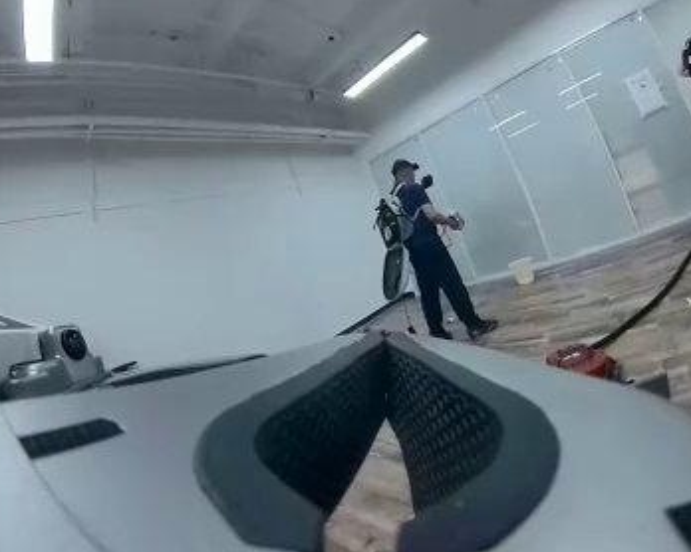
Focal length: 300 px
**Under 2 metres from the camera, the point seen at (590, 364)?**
yes

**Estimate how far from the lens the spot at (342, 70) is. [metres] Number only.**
3.87

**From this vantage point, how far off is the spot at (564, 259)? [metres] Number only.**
3.31

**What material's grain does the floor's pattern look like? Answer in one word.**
Wood

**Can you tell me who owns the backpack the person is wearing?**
No, I can't tell its owner.

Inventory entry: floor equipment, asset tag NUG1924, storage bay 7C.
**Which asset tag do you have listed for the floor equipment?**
The asset tag listed is NUG1924.

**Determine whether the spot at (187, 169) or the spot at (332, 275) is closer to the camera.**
spot at (187, 169)

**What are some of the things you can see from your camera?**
A standing person, glass panels, ceiling lights, a wooden floor, a red object and a pale bucket.

